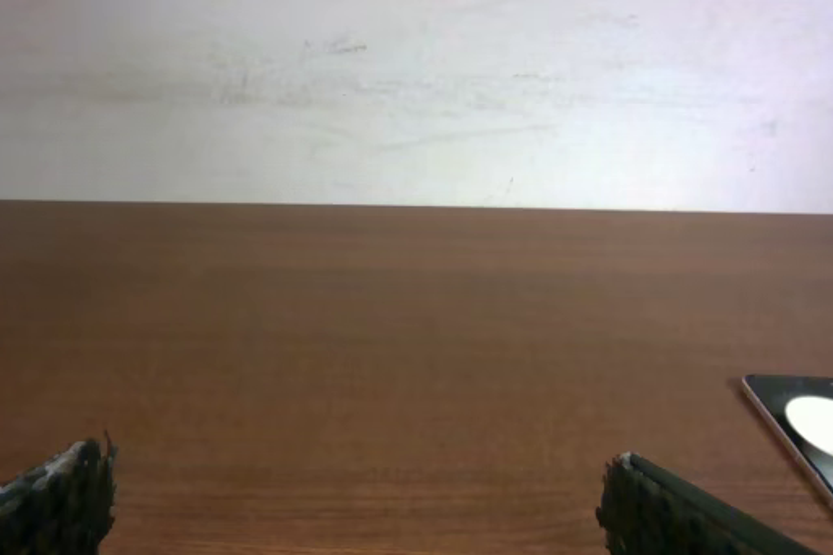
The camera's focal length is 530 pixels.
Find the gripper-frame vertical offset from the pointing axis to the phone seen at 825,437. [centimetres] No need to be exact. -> Move 14 cm down.
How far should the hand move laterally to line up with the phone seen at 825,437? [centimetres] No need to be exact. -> Just about 27 cm to the right.
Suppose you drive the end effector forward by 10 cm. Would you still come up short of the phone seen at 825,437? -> Yes.
